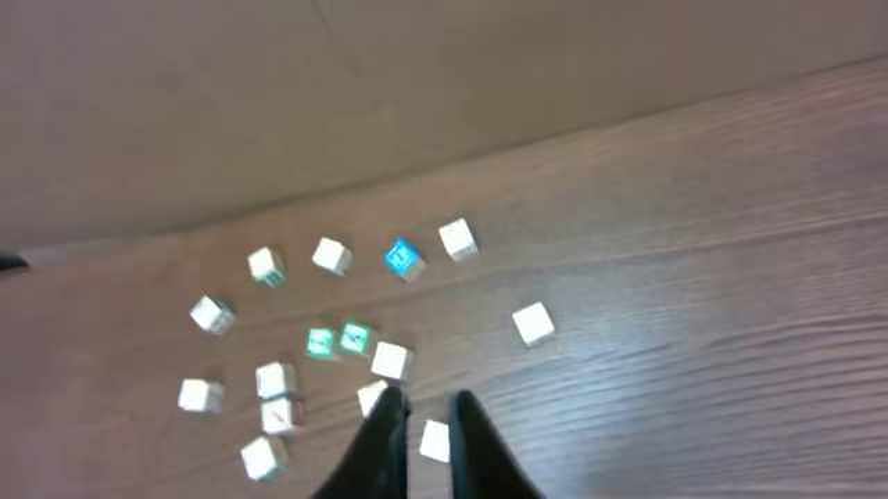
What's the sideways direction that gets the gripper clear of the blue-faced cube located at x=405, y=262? right
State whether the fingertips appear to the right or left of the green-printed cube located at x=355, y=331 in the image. right
